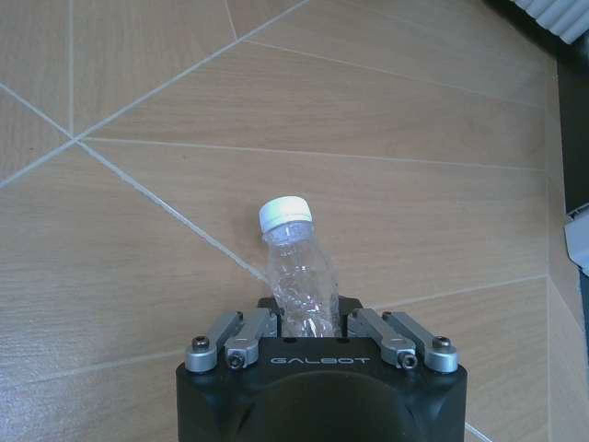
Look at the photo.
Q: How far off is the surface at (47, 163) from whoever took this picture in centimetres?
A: 21.8 centimetres
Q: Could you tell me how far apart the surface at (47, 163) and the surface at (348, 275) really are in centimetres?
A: 21.3 centimetres
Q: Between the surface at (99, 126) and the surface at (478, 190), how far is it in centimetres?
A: 37.8 centimetres
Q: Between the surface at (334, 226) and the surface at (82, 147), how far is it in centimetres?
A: 18.7 centimetres
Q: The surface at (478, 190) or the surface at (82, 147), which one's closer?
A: The surface at (82, 147)
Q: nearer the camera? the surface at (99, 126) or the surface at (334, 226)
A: The surface at (99, 126)
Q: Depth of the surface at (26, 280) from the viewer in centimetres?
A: 18.5 centimetres
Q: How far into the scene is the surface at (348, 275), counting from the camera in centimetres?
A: 27.1 centimetres
